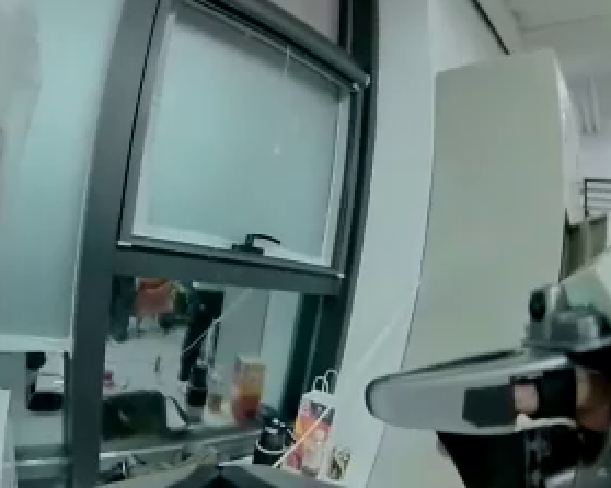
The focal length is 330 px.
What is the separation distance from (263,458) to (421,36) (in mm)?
1679

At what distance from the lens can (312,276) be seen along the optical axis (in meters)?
1.218

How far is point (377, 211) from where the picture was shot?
1332 mm

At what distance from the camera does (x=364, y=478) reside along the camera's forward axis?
1.056 m

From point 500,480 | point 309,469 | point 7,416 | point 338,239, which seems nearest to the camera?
point 500,480

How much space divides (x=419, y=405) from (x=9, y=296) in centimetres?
87.1

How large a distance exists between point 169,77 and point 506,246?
3.582ft

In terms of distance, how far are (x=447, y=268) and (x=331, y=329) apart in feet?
1.655

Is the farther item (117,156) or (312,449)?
(312,449)

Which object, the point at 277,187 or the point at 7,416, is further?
the point at 277,187

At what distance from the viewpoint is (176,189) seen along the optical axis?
89.3 cm

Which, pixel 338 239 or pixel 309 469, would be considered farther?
pixel 338 239

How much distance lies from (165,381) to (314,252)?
744 millimetres

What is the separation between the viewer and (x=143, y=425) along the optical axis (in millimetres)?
938

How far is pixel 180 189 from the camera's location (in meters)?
0.902

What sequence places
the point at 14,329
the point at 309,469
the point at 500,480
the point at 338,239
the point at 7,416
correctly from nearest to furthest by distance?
the point at 500,480
the point at 7,416
the point at 14,329
the point at 309,469
the point at 338,239

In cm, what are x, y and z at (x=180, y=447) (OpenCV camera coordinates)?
(-39.7, 68.6, 91.4)

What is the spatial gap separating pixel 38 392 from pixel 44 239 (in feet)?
1.482

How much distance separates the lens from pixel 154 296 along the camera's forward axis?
36.79 inches

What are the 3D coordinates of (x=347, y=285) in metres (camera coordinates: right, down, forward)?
(0.166, 0.161, 1.321)

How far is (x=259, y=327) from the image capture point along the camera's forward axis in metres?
1.329

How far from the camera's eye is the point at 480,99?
1121 mm

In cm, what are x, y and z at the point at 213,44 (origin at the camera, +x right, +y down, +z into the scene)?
(-25.9, -64.7, 97.9)
